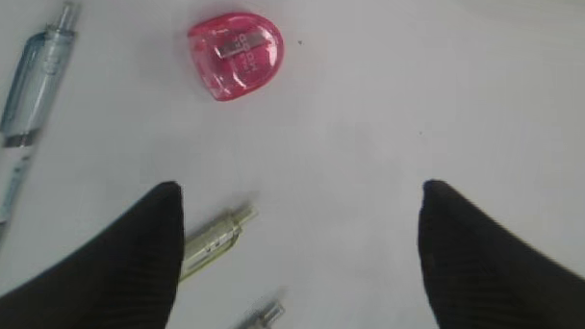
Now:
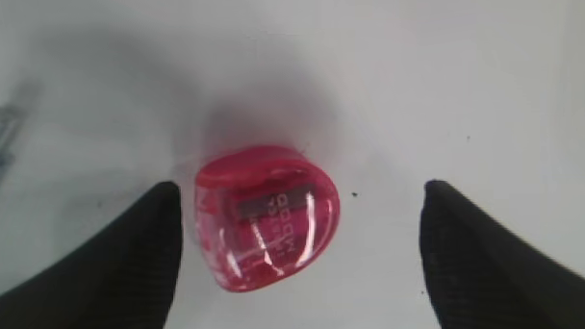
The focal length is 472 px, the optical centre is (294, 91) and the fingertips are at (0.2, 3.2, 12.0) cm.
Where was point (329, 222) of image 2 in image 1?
[277, 54]
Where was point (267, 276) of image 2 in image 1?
[240, 90]
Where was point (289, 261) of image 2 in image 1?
[252, 80]
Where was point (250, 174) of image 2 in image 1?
[222, 25]
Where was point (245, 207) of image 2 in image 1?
[221, 45]
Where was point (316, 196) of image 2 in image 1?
[266, 37]
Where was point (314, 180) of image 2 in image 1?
[263, 27]
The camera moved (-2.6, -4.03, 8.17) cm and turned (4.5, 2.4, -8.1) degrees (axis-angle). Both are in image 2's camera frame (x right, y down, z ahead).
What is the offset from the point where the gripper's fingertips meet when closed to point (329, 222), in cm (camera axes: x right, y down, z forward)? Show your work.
In image 1: (277, 54)
Lens distortion: small
With the camera's turn undone = (277, 54) rotated by (-4.5, -2.4, 8.1) degrees = (260, 88)
Shift in y = 88 - 222 = -134 px
Pixels from centre = 88 - 91 = -3 px
Depth = (focal length * move down - pixels from centre * move ahead) / shift = (472 * (-4.03) - (-3) * 8.17) / (-134) = (-1902.16 - (-24.51)) / (-134) = -1877.65 / (-134) = 14.0 cm
Right of the camera = (x - centre x) * depth / focal length = (329 - 294) * 14.0 / 472 = 1.0 cm
Down from the camera = (y - centre y) * depth / focal length = (222 - 91) * 14.0 / 472 = 3.9 cm
Offset = (right, down, depth) - fingertips = (1.0, 3.9, 14.0) - (0.2, 3.2, 12.0) = (0.8, 0.7, 2.0) cm
Would the fingertips close on that exact spot? no
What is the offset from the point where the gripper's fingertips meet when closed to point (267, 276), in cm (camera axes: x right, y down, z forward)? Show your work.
In image 1: (240, 90)
Lens distortion: small
With the camera's turn undone = (240, 90) rotated by (-4.5, -2.4, 8.1) degrees = (218, 118)
Shift in y = 118 - 276 = -158 px
Pixels from centre = 118 - 91 = 27 px
Depth = (focal length * move down - pixels from centre * move ahead) / shift = (472 * (-4.03) - 27 * 8.17) / (-158) = (-1902.16 - 220.59) / (-158) = -2122.75 / (-158) = 13.4 cm
Right of the camera = (x - centre x) * depth / focal length = (267 - 294) * 13.4 / 472 = -0.8 cm
Down from the camera = (y - centre y) * depth / focal length = (276 - 91) * 13.4 / 472 = 5.3 cm
Offset = (right, down, depth) - fingertips = (-0.8, 5.3, 13.4) - (0.2, 3.2, 12.0) = (-1.0, 2.1, 1.4) cm
Would the fingertips close on that exact spot? no
